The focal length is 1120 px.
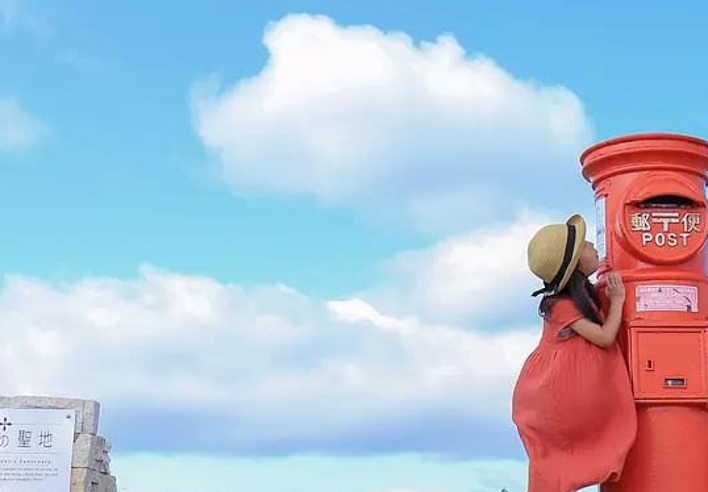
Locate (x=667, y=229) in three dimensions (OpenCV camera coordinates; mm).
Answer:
(1960, -102, 6878)

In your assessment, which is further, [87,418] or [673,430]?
[87,418]

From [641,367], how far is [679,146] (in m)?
1.43

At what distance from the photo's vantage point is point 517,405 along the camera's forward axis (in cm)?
678

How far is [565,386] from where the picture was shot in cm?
653

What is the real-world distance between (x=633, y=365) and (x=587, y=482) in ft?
2.48

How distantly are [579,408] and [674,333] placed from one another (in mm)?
771

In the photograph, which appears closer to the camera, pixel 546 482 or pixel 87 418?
pixel 546 482

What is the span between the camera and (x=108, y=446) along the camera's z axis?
33.1ft

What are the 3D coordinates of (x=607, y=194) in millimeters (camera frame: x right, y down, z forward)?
(1626, -333, 7085)

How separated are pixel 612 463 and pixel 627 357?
0.66 meters

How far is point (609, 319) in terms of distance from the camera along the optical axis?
21.5ft

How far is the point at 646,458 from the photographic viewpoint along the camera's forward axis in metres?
6.60

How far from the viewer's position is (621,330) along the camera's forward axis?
22.2 feet

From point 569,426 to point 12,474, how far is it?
4908 mm

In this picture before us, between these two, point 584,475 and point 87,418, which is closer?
point 584,475

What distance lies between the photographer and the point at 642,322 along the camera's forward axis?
6.70 m

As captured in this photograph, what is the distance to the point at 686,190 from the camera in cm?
683

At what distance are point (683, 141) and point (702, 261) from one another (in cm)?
77

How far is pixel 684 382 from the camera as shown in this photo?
21.8 ft

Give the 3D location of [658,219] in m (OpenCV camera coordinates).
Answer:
(1.90, -0.17, 6.88)
